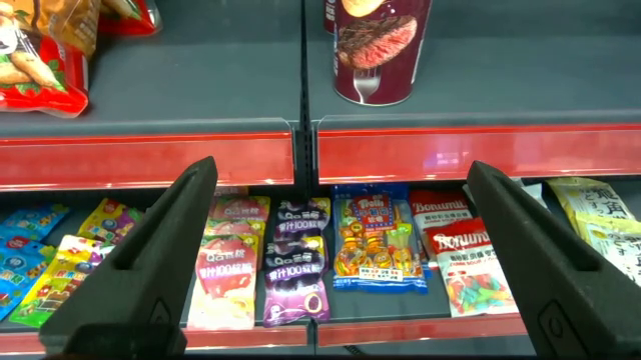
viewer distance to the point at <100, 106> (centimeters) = 24.6
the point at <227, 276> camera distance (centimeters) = 54.6
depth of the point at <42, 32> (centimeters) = 24.2
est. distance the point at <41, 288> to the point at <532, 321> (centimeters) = 72.7
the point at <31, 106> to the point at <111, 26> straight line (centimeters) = 15.2
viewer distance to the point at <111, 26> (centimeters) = 33.6
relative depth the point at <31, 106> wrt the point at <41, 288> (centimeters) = -32.5
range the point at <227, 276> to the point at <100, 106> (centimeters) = 36.8
